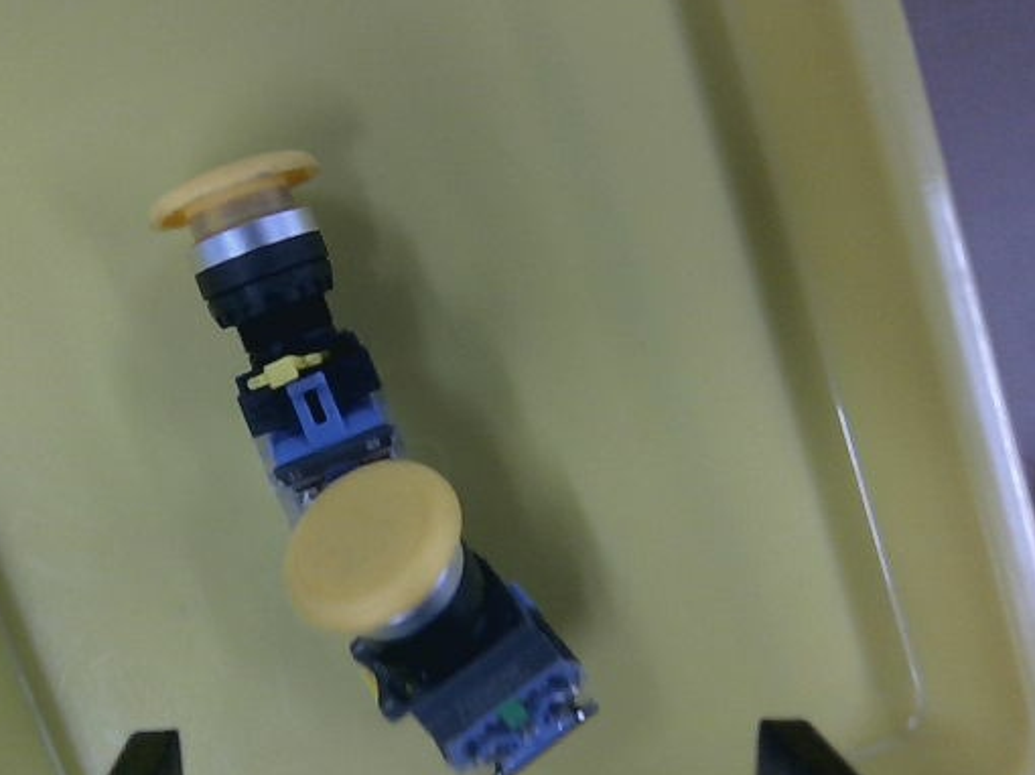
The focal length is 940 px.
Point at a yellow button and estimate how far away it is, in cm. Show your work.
Position in the image: (374, 546)
Edges: (310, 622), (435, 472)
Apparent size = sqrt((435 - 310)**2 + (622 - 472)**2) = 195 px
True size ~ 3.7 cm
Distance = focal length * true size / apparent size = 940 * 3.7 / 195 = 17.8 cm
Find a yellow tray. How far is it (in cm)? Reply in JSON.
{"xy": [630, 197], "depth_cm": 23.5}
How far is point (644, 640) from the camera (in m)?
0.24
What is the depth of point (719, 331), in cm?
24.0
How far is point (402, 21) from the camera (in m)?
0.23
